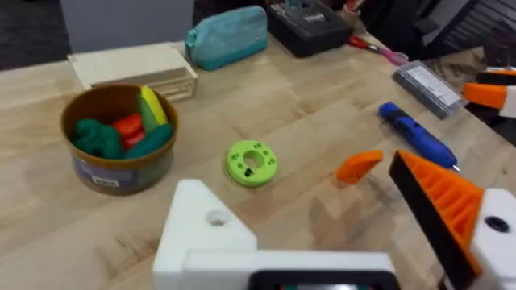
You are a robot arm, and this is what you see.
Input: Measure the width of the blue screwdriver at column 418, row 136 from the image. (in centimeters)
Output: 4.7 centimeters
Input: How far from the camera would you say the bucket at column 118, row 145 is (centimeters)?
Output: 38.0 centimeters
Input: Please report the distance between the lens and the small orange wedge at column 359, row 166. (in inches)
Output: 20.2 inches
